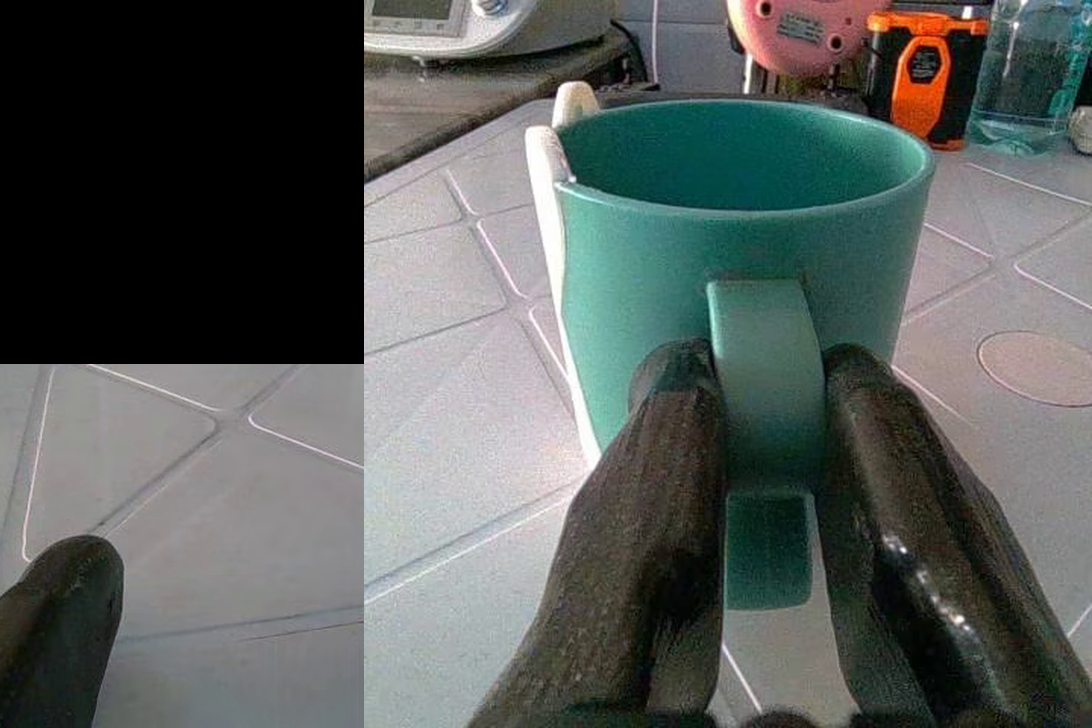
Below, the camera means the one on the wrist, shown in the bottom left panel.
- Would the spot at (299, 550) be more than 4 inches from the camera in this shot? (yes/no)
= Yes.
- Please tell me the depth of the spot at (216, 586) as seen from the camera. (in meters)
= 0.122
